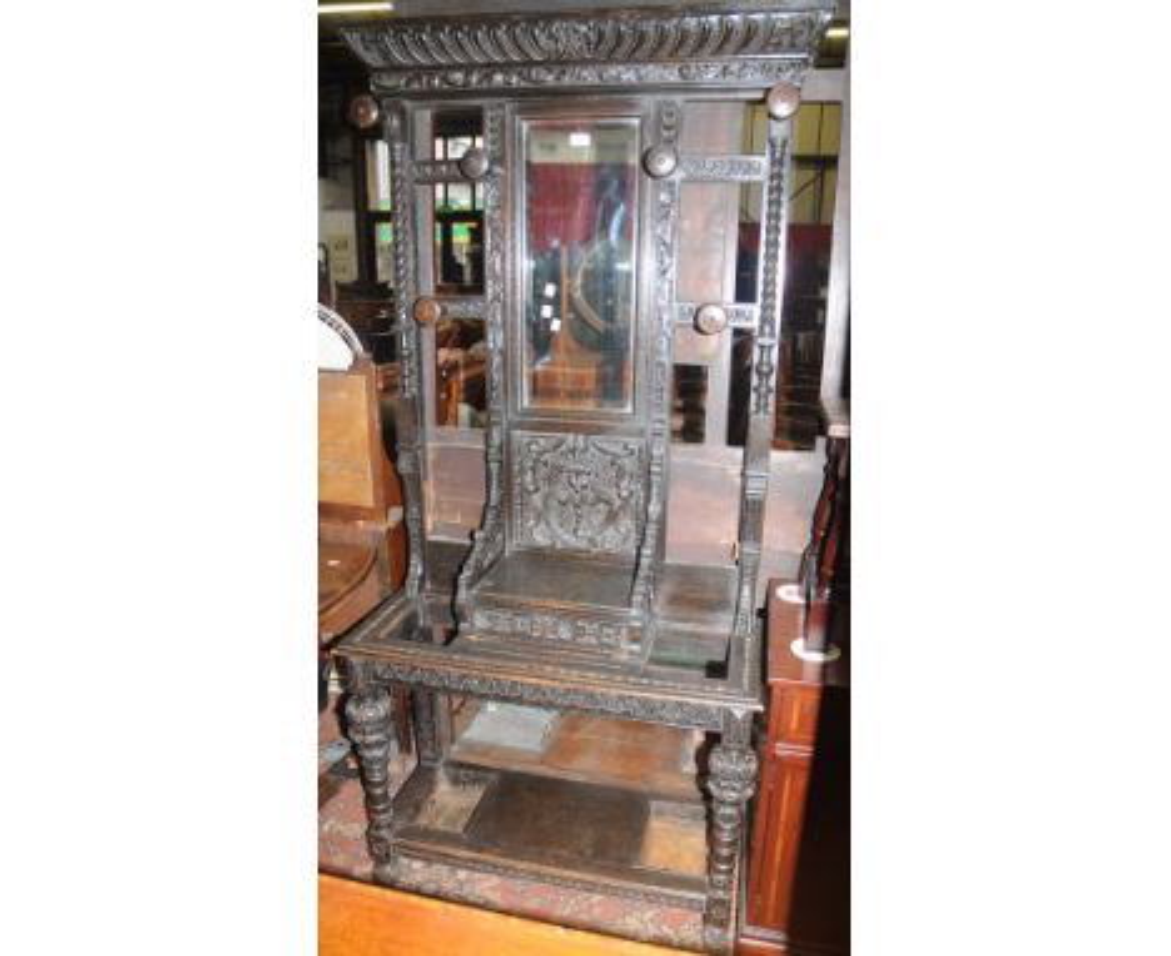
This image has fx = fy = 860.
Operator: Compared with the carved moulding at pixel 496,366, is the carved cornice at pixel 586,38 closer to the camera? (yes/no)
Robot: Yes.
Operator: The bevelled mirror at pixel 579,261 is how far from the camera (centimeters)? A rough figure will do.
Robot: About 220cm.
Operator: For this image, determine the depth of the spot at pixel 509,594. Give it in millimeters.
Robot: About 2228mm.
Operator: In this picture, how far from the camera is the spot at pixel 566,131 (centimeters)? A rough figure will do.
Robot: About 212cm.
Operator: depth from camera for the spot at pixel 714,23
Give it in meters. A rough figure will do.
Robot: About 1.86m.
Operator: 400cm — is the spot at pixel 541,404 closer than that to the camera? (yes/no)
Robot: Yes.
